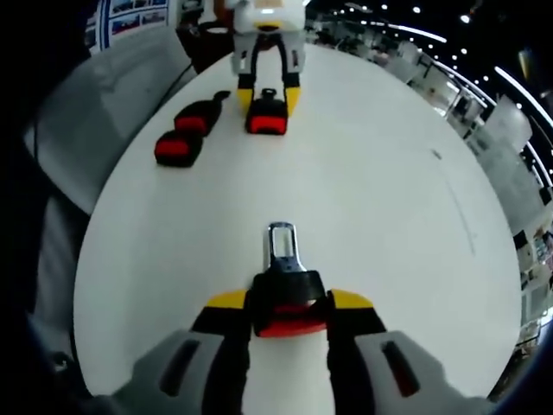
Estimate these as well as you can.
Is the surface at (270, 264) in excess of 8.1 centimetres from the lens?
yes
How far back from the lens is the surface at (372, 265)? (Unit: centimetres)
Depth: 15.2 centimetres.
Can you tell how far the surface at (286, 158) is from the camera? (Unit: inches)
Depth: 8.1 inches.
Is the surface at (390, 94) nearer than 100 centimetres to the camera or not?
yes
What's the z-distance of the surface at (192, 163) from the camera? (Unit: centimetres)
17.7 centimetres.
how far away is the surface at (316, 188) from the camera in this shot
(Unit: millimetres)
189 millimetres or so.
